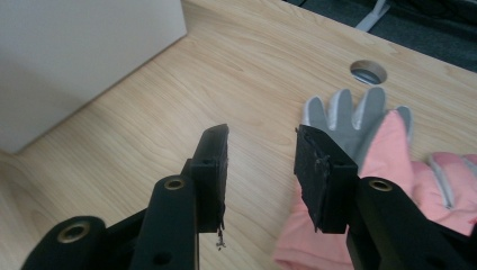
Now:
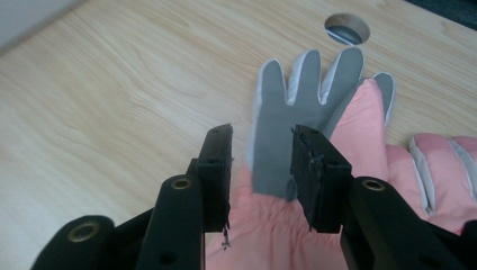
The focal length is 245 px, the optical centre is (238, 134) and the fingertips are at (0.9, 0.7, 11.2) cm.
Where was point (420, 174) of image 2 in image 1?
[439, 181]
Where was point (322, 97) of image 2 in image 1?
[356, 124]
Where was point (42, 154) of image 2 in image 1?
[141, 167]
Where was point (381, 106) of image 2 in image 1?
[404, 130]
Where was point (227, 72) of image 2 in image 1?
[277, 106]
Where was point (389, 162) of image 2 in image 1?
[414, 172]
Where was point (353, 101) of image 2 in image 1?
[382, 126]
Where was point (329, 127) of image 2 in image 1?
[364, 146]
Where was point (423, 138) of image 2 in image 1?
[439, 156]
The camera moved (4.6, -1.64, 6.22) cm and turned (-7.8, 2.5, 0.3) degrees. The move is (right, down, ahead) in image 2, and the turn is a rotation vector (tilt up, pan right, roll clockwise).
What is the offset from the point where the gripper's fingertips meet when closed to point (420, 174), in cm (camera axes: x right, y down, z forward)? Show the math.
Same point in image 1: (439, 181)
Lens distortion: small
With the camera's turn undone = (439, 181) rotated by (7.8, -2.5, -0.3) degrees = (419, 145)
Parallax in y = 145 - 174 = -29 px
Pixels from centre = 145 - 134 = 11 px
Depth = (focal length * move down - pixels from centre * move ahead) / parallax = (245 * (-1.64) - 11 * 6.22) / (-29) = (-401.8 - 68.42) / (-29) = -470.22 / (-29) = 16.2 cm
Right of the camera ~ 12.2 cm
Down from the camera ~ 2.7 cm
From the fingertips = (right, down, depth) - fingertips = (12.2, 2.7, 16.2) - (0.9, 0.7, 11.2) = (11.3, 2.0, 5.0) cm
Would closing now pinch that exact spot? no
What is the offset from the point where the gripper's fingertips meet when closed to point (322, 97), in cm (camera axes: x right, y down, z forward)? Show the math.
Same point in image 1: (356, 124)
Lens distortion: small
With the camera's turn undone = (356, 124) rotated by (7.8, -2.5, -0.3) degrees = (345, 90)
Parallax in x = 345 - 322 = 23 px
Pixels from centre = 345 - 238 = 107 px
Depth = (focal length * move right - pixels from centre * move ahead) / parallax = (245 * 4.6 - 107 * 6.22) / 23 = (1127 - 665.54) / 23 = 461.46 / 23 = 20.1 cm
Right of the camera = (x - centre x) * depth / focal length = (322 - 238) * 20.1 / 245 = 6.9 cm
Down from the camera = (y - centre y) * depth / focal length = (97 - 134) * 20.1 / 245 = -3.0 cm
From the fingertips = (right, down, depth) - fingertips = (6.9, -3.0, 20.1) - (0.9, 0.7, 11.2) = (6.0, -3.7, 8.9) cm
Would closing now pinch that exact spot? no
